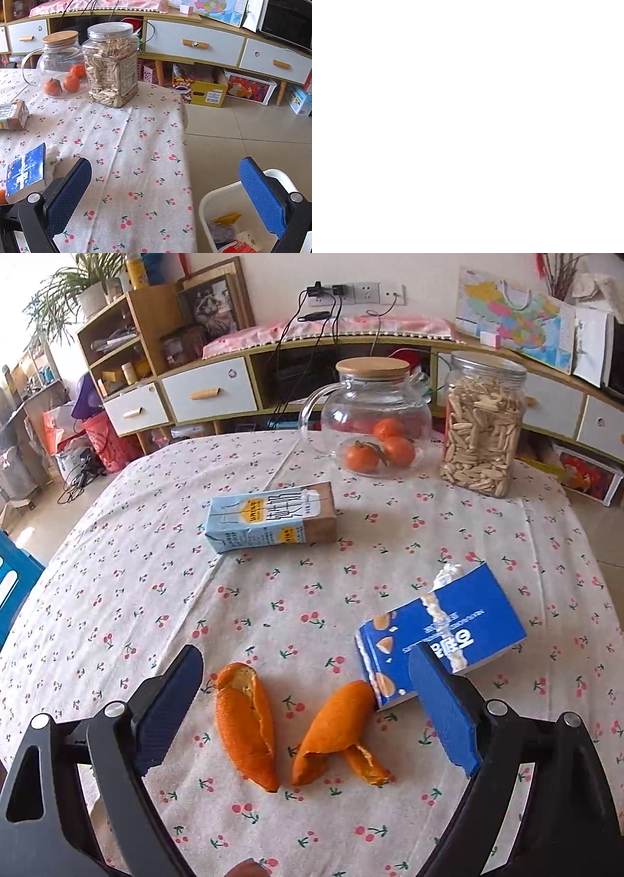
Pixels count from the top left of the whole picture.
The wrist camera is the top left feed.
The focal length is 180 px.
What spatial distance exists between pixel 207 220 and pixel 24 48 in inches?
50.35

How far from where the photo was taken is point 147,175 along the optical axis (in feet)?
0.850

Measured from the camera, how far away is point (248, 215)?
0.424 meters

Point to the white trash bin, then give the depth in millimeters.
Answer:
(214, 199), 299 millimeters

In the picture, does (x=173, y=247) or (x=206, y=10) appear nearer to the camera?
(x=173, y=247)

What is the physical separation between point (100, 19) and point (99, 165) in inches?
34.61

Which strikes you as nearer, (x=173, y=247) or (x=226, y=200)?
(x=173, y=247)

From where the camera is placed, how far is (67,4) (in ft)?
2.419

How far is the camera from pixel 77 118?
330mm

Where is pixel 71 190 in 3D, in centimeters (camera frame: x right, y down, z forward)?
(-4.4, 3.4, 8.4)

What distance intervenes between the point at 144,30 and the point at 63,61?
1.837 ft

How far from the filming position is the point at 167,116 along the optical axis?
36.2 centimetres

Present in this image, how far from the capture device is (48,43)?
303 mm

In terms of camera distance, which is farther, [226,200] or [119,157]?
[226,200]

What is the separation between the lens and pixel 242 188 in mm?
316

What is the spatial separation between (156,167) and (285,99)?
4.054 feet

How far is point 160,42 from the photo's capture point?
806 millimetres

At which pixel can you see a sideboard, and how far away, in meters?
(196,41), 0.777 meters

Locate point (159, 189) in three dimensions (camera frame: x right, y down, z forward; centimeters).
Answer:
(0.4, 8.8, 24.6)
